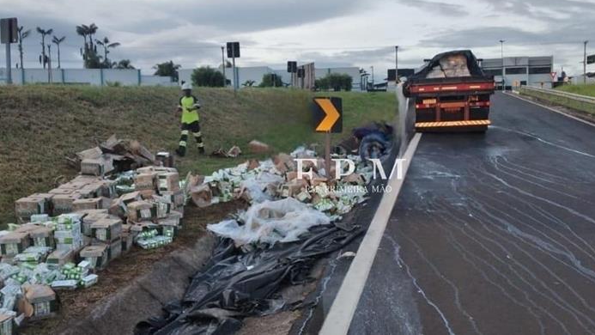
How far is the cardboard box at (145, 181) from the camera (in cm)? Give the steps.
Opposite edges: (134, 181), (155, 181)
Actual size: about 28.5 cm
Apparent size = 155 - 134 = 21 px
Focal length: about 580 px
Distance from the camera = focal length * actual size / apparent size = 580 * 28.5 / 21 = 787.1 cm
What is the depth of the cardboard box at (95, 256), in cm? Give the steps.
Opposite edges: (79, 256), (108, 256)
Actual size: about 28.2 cm
Apparent size = 108 - 79 = 29 px
Distance from the camera = focal length * actual size / apparent size = 580 * 28.2 / 29 = 564.0 cm
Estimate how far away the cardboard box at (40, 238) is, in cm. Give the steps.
Opposite edges: (29, 234), (53, 234)
Actual size: about 22.9 cm
Apparent size = 53 - 29 = 24 px
Distance from the camera = focal length * actual size / apparent size = 580 * 22.9 / 24 = 553.4 cm
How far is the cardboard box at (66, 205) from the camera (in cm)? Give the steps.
Opposite edges: (51, 198), (78, 198)
Actual size: about 32.2 cm
Apparent size = 78 - 51 = 27 px
Distance from the camera = focal length * actual size / apparent size = 580 * 32.2 / 27 = 691.7 cm
